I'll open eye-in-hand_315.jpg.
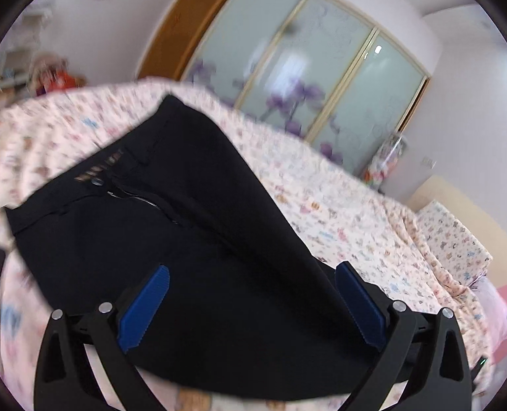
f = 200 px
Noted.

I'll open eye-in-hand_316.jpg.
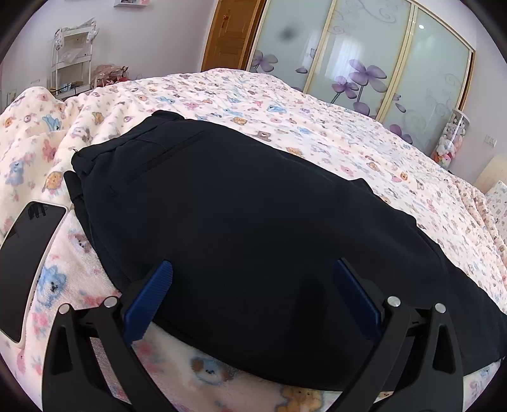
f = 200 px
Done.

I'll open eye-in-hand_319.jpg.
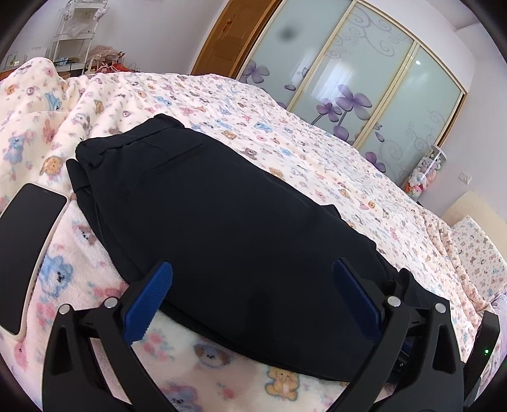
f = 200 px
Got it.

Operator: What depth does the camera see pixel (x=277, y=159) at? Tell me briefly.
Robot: The image puts pixel (x=277, y=159) at a depth of 0.4 meters.
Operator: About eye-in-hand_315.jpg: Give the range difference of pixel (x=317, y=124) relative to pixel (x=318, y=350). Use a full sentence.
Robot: From the viewpoint, pixel (x=317, y=124) is farther than pixel (x=318, y=350) by approximately 1.8 meters.
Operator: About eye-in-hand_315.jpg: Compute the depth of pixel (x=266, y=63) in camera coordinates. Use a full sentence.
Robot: From where the picture was taken, pixel (x=266, y=63) is about 1.7 meters away.
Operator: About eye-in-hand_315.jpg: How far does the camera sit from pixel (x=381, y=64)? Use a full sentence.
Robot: The distance from the camera to pixel (x=381, y=64) comes out to 1.5 meters.
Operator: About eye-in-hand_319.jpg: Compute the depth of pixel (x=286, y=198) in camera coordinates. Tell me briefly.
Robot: The distance from the camera to pixel (x=286, y=198) is 0.2 meters.
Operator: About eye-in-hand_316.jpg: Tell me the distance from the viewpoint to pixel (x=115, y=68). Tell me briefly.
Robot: The range from the camera to pixel (x=115, y=68) is 1.1 meters.
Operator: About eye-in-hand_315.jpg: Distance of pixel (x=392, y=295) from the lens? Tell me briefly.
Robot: Looking through the camera, pixel (x=392, y=295) is about 0.4 meters away.
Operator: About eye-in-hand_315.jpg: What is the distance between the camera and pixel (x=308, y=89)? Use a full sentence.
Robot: The distance from the camera to pixel (x=308, y=89) comes out to 1.8 meters.
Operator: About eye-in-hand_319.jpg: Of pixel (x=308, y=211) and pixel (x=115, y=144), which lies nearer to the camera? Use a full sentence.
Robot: Out of pixel (x=308, y=211) and pixel (x=115, y=144), closest to the camera is pixel (x=115, y=144).
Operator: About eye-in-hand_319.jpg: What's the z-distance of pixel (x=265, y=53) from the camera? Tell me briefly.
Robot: The z-distance from the camera to pixel (x=265, y=53) is 1.7 meters.
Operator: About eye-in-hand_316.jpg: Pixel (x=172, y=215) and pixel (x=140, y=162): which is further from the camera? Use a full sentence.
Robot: Of pixel (x=172, y=215) and pixel (x=140, y=162), the more distant from the viewpoint is pixel (x=140, y=162).
